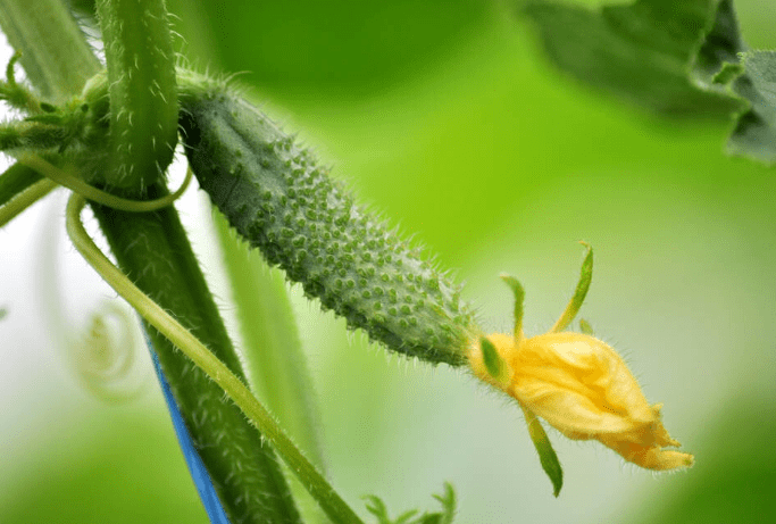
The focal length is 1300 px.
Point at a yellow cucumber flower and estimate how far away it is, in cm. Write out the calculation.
Location: (574, 389)
Opposite edges: (492, 334), (685, 466)
Apparent size = sqrt((685 - 492)^2 + (466 - 334)^2) = 234 px
Physical size: about 2.7 cm
Depth = focal length * physical size / apparent size = 1300 * 2.7 / 234 = 15.0 cm
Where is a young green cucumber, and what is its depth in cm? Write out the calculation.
Location: (320, 231)
Opposite edges: (182, 106), (464, 360)
Apparent size = sqrt((464 - 182)^2 + (360 - 106)^2) = 380 px
Physical size: about 4.7 cm
Depth = focal length * physical size / apparent size = 1300 * 4.7 / 380 = 16.1 cm
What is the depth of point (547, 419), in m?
0.151
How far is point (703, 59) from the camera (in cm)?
20.9
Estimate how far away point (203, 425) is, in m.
0.171
